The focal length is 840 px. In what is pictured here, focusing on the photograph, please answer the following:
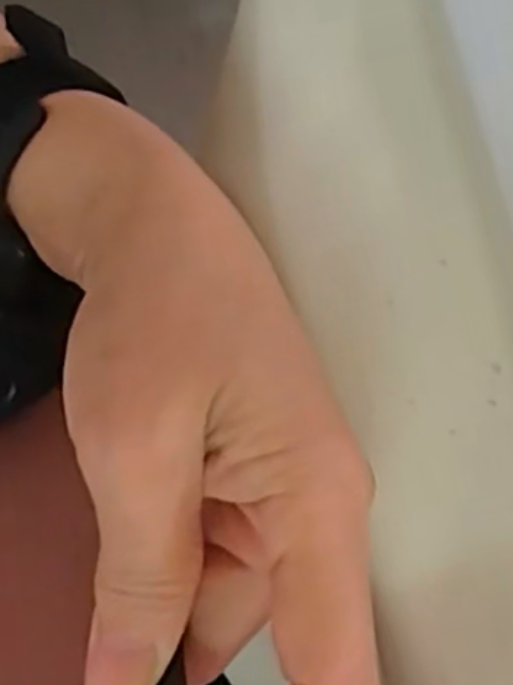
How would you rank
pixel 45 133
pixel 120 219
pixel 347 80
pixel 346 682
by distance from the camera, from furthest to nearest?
pixel 347 80 → pixel 45 133 → pixel 120 219 → pixel 346 682

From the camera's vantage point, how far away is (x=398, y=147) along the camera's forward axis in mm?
241

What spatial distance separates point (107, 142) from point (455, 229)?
0.097m

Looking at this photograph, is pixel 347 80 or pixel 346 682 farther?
pixel 347 80

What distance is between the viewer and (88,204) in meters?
0.205

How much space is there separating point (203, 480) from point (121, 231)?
58mm

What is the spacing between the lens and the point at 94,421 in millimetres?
173

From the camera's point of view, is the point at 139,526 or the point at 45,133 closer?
the point at 139,526

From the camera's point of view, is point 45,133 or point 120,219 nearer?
point 120,219

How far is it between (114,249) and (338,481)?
72 mm

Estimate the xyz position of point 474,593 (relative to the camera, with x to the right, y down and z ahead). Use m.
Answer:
(0.051, 0.057, 0.197)

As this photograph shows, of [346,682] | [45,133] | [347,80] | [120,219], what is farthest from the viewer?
[347,80]

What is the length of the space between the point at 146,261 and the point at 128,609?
69 mm

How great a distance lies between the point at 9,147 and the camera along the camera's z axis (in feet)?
0.738

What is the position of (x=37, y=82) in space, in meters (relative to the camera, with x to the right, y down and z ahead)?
(-0.057, -0.069, 0.224)

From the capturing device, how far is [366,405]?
0.218m

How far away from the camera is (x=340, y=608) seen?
15.9 centimetres

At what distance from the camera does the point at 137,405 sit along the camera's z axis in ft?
0.559

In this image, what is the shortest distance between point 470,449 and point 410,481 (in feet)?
0.056

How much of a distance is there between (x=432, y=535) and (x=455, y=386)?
3.7cm

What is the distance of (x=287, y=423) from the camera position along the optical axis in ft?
0.551

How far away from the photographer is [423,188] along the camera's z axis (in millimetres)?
237

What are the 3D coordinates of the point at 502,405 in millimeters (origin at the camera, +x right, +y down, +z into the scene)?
(63, 16, 212)
